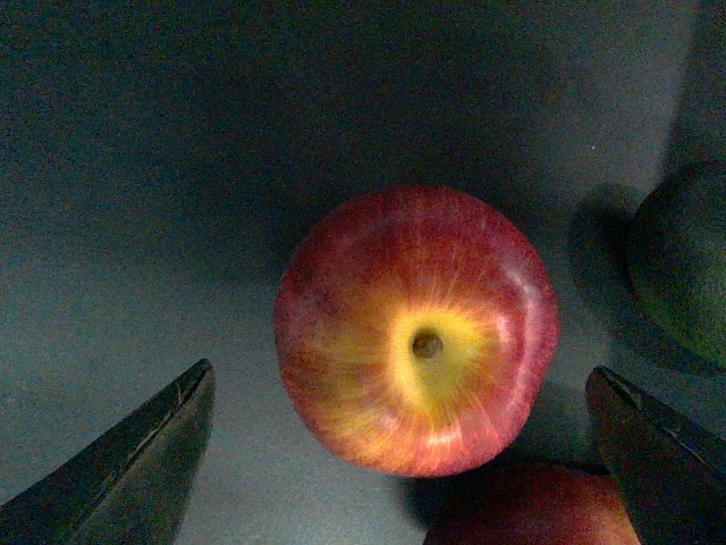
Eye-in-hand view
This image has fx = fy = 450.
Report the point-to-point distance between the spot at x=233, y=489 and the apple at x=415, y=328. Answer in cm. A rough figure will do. 10 cm
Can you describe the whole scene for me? A red and yellow apple sits near the middle of a plain dark surface, with its yellow hollow facing the camera. Part of another reddish fruit shows at the bottom edge, and a dark green rounded object is cut off at the right. Two dark gripper fingers reach in from the lower corners, and the picture is dim and grainy.
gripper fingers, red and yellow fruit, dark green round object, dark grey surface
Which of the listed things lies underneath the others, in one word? Surface
